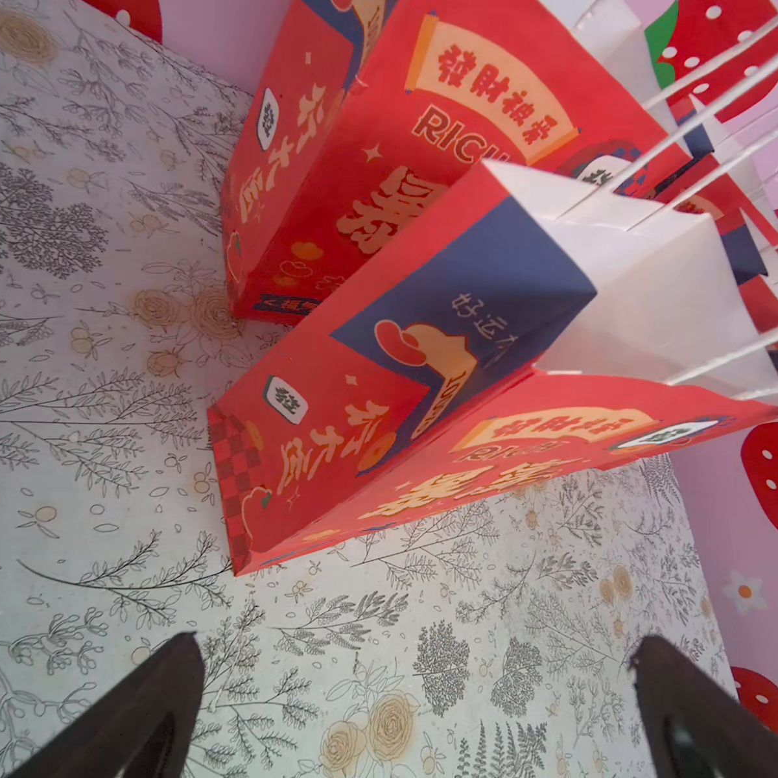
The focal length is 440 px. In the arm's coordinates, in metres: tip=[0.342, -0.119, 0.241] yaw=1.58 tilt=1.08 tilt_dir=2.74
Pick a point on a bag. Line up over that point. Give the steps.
Bag: pixel (470, 377)
Going straight down, the gripper lands at: (204, 646)
Gap right in the picture ≈ 0.026 m
Gap up in the picture ≈ 0.079 m
Picture right, in the arm's axes = (cos(yaw), sin(yaw)) = (cos(1.58), sin(1.58)) = (-0.009, 1.000)
Picture up, in the arm's axes = (-sin(yaw), cos(yaw)) = (-1.000, -0.009)
Move = gap right × picture right + gap up × picture up = 0.026 × (-0.009, 1.000) + 0.079 × (-1.000, -0.009) = (-0.079, 0.025) m
Goal = tip + move = (0.342, -0.119) + (-0.079, 0.025) = (0.263, -0.094) m
Distance to move = √((-0.079)² + 0.025²) = 0.083 m
Lined up to begin with (within 0.02 m)? 0.083 ≥ 0.02, so no
